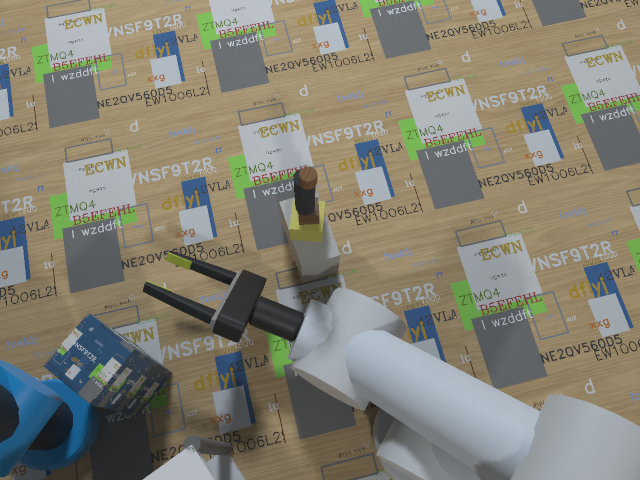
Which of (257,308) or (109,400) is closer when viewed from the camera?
(109,400)

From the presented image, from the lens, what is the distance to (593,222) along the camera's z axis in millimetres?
980

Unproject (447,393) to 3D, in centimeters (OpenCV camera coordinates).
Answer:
(13.3, 16.0, 67.1)

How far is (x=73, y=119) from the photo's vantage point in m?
1.030

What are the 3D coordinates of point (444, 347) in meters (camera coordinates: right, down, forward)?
(0.177, 0.153, 0.915)

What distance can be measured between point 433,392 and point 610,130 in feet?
1.957

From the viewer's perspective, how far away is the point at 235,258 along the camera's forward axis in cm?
95.6

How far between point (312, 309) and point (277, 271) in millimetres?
150

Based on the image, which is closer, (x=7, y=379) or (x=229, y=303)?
(x=7, y=379)

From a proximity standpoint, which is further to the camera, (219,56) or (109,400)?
(219,56)

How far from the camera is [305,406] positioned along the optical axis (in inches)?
34.93

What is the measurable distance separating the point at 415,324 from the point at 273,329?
221 mm

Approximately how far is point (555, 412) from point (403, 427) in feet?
0.693

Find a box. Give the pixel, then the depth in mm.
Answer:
(107,368), 702 mm

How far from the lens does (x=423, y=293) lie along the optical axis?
0.941 metres

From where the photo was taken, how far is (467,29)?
3.584ft

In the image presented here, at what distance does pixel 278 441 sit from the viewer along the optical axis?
2.860ft

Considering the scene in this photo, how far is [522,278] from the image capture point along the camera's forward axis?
37.39 inches
